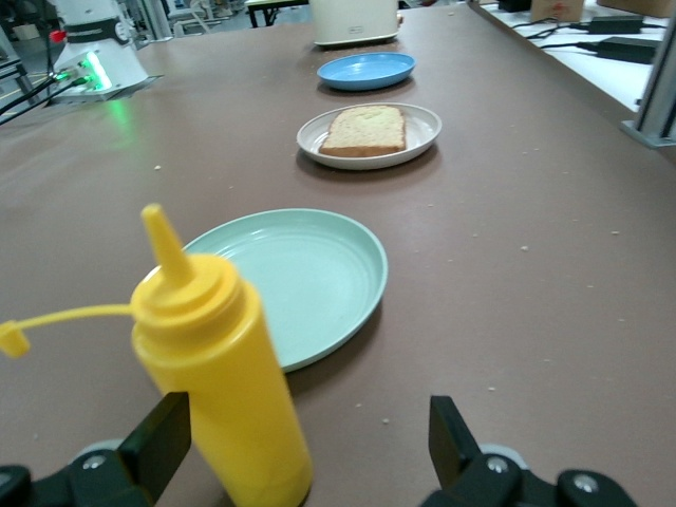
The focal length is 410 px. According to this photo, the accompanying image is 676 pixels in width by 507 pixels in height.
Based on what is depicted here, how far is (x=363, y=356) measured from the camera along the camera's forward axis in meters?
0.29

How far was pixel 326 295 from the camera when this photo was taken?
0.34 metres

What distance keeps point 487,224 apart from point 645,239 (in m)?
0.14

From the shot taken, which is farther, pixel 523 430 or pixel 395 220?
pixel 395 220

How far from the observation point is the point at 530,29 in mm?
1063

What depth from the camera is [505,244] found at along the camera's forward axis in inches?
14.83

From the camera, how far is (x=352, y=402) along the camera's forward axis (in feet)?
0.88

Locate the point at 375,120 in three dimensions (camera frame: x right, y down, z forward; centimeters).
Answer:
(5.0, -19.5, 59.2)

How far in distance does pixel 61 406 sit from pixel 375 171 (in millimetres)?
399

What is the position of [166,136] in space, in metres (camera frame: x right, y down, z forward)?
(-0.303, -0.206, 0.706)

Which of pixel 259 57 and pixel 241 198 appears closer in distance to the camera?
pixel 241 198

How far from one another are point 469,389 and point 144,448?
0.681ft

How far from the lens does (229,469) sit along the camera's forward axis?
175 millimetres

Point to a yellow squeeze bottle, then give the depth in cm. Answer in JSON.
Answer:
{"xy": [218, 370], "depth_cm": 13.4}

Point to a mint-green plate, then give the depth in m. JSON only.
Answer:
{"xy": [297, 275], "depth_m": 0.364}

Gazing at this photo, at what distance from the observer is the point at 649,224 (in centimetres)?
37.7

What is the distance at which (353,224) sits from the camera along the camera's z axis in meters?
0.38

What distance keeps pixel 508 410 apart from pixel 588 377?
0.198ft

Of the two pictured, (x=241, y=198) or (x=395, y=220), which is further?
(x=241, y=198)
